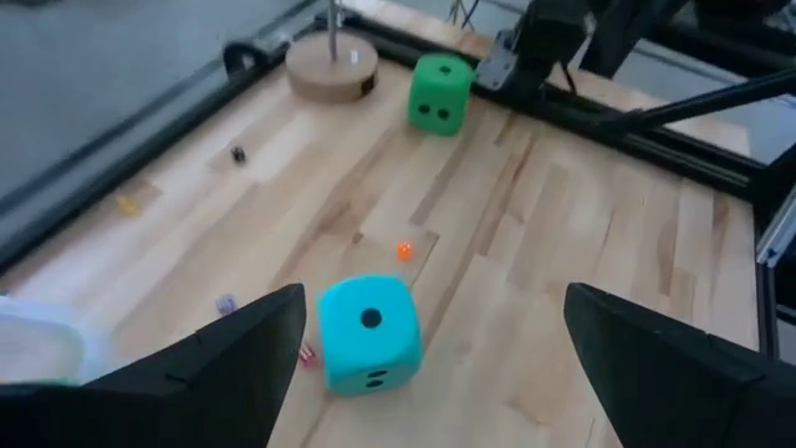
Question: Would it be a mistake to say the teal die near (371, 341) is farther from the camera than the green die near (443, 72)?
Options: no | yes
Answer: yes

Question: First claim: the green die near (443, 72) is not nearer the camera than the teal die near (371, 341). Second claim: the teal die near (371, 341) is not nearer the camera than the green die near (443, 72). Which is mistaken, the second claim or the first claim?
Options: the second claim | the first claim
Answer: the second claim

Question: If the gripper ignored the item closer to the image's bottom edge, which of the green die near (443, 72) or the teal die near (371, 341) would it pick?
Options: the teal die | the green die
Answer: the green die

